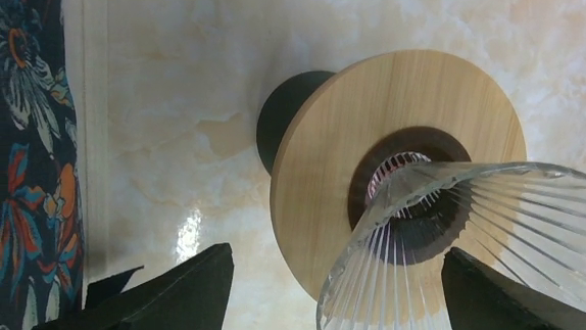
Measured at the fingertips, my distance to the flowered tote bag at (31, 145) is 12.5 centimeters.
